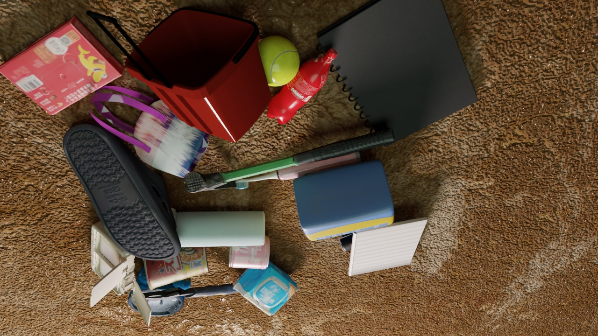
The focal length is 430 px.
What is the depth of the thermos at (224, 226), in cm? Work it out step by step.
Edge pixels: (176, 228), (265, 228)
Actual size across the line of sight ~ 16.5 cm
Apparent size = 265 - 176 = 89 px
Depth = focal length * actual size / apparent size = 430 * 16.5 / 89 = 79.7 cm
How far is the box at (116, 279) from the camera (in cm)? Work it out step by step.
Edge pixels: (93, 224), (148, 325)
Actual size across the line of sight ~ 21.0 cm
Apparent size = sqrt((148 - 93)**2 + (325 - 224)**2) = 115 px
Depth = focal length * actual size / apparent size = 430 * 21.0 / 115 = 78.5 cm
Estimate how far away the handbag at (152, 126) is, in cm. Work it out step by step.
Edge pixels: (96, 91), (197, 164)
Actual size across the line of sight ~ 18.3 cm
Apparent size = sqrt((197 - 96)**2 + (164 - 91)**2) = 125 px
Depth = focal length * actual size / apparent size = 430 * 18.3 / 125 = 63.0 cm
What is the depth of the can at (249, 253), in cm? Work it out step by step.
Edge pixels: (229, 253), (270, 253)
Actual size across the line of sight ~ 8.1 cm
Apparent size = 270 - 229 = 41 px
Depth = focal length * actual size / apparent size = 430 * 8.1 / 41 = 85.0 cm
